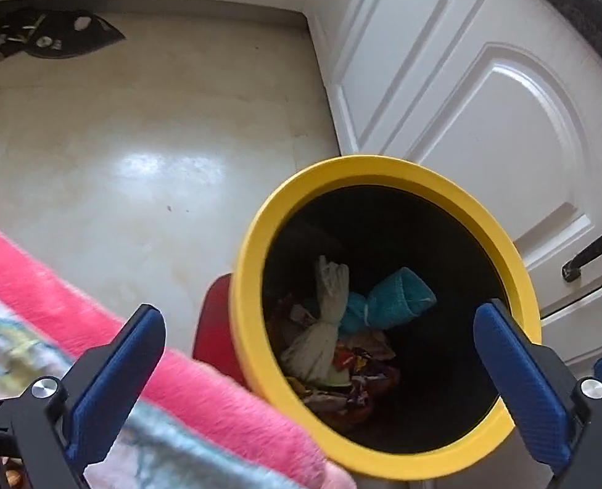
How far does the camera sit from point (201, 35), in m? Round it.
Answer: Roughly 1.14 meters from the viewpoint.
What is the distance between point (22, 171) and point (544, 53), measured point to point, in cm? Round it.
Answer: Best guess: 106 centimeters.
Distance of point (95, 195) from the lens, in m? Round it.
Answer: It's roughly 0.79 meters from the lens.
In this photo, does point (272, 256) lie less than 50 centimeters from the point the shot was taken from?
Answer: Yes.
